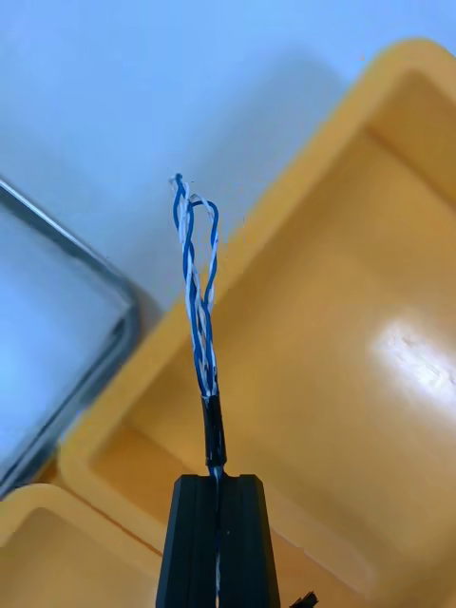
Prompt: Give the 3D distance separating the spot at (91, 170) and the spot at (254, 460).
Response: Around 23.7 centimetres, point to point.

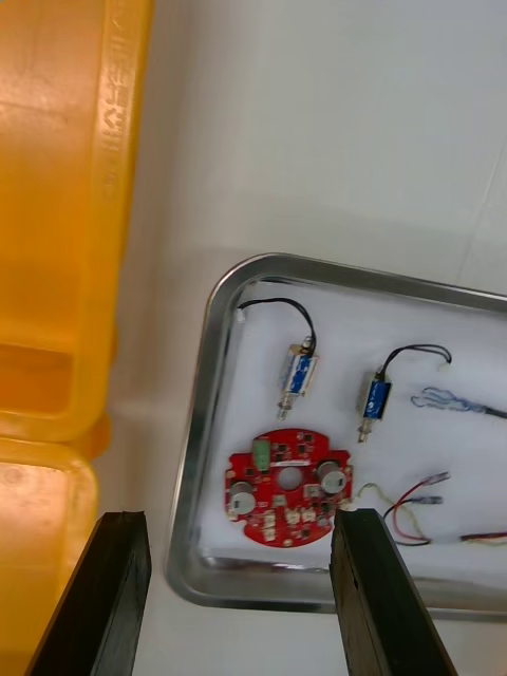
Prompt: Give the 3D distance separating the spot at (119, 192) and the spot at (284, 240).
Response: Around 10.9 centimetres, point to point.

